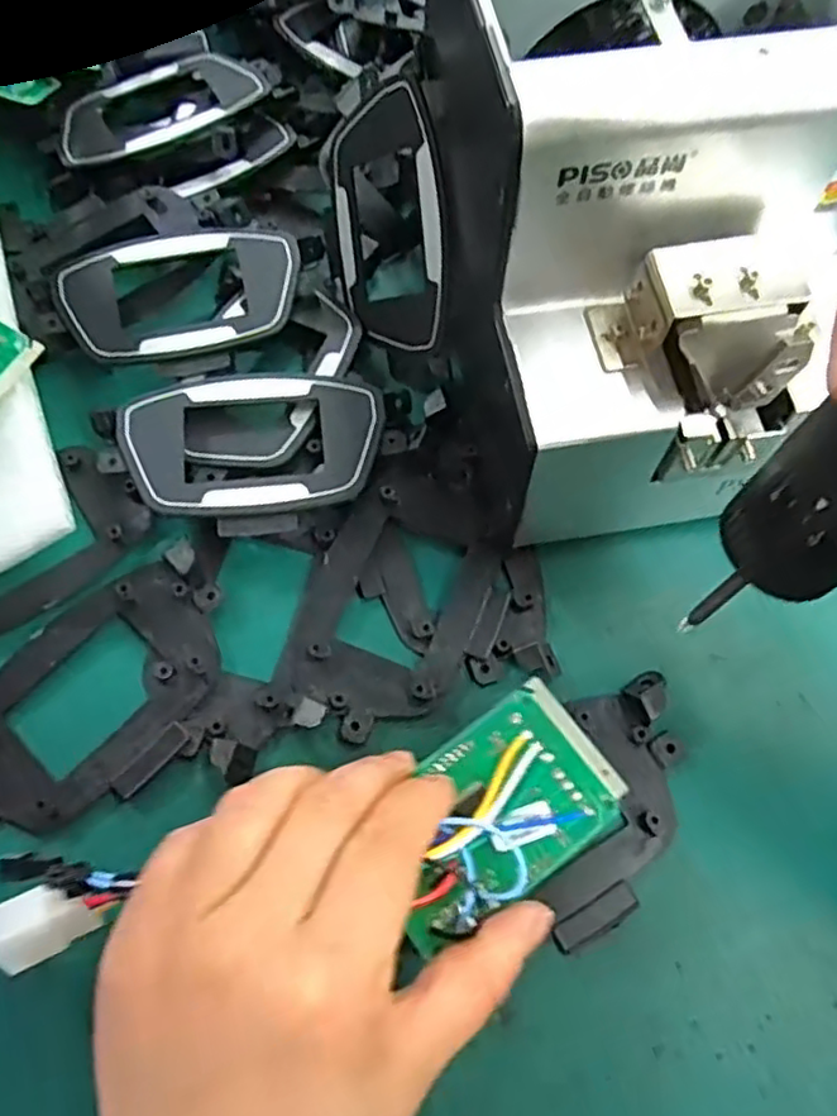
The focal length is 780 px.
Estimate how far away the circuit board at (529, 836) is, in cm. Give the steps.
Opposite edges: (407, 938), (620, 776)
Physical span ≈ 8.3 cm
Apparent span = sqrt((620 - 407)^2 + (938 - 776)^2) = 268 px
Depth = focal length * physical span / apparent span = 780 * 8.3 / 268 = 24.2 cm
